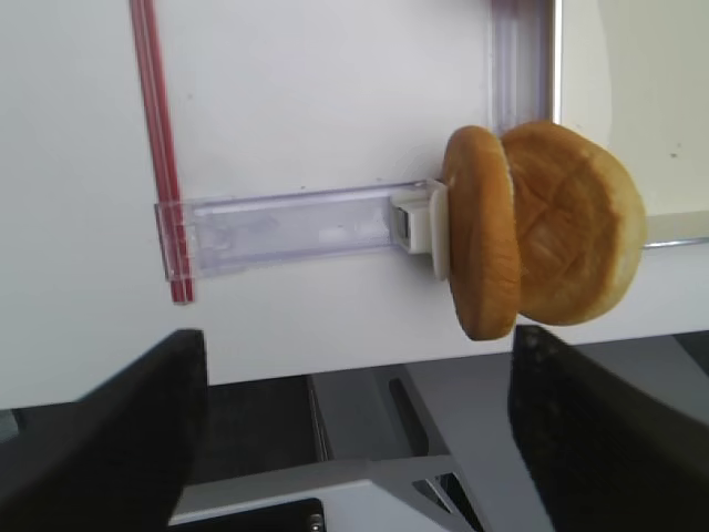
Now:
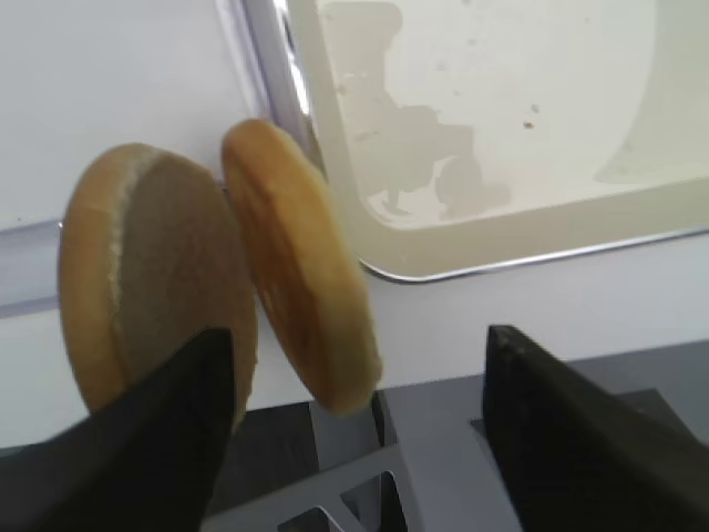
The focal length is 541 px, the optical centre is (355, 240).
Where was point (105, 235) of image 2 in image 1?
[504, 165]
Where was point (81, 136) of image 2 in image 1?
[367, 130]
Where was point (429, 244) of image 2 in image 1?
hidden
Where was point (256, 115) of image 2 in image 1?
[490, 127]
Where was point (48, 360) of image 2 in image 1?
[290, 304]
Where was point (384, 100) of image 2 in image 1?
[580, 125]
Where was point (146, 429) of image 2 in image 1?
on the gripper
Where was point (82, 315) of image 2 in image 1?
[500, 208]
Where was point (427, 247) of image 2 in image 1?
hidden
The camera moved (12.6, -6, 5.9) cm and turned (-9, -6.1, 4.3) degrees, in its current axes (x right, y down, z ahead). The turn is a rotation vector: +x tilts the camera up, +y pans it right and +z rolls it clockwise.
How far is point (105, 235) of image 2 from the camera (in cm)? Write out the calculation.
Same point in image 1: (504, 165)
Lens distortion: small
With the camera's turn undone = (504, 165) rotated by (9, 6.1, -4.3) degrees = (565, 57)
Disparity in x = 565 - 105 = 460 px
Pixels from centre = 565 - 355 = 210 px
Depth = (focal length * move right - pixels from centre * move ahead) / disparity = (541 * 12.6 - 210 * 5.9) / 460 = (6816.6 - 1239) / 460 = 5577.6 / 460 = 12.1 cm
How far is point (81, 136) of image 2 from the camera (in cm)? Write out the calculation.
Same point in image 1: (367, 130)
Lens distortion: small
With the camera's turn undone = (367, 130) rotated by (9, 6.1, -4.3) degrees = (415, 34)
Disparity in x = 415 - 81 = 334 px
Pixels from centre = 415 - 355 = 60 px
Depth = (focal length * move right - pixels from centre * move ahead) / disparity = (541 * 12.6 - 60 * 5.9) / 334 = (6816.6 - 354) / 334 = 6462.6 / 334 = 19.3 cm
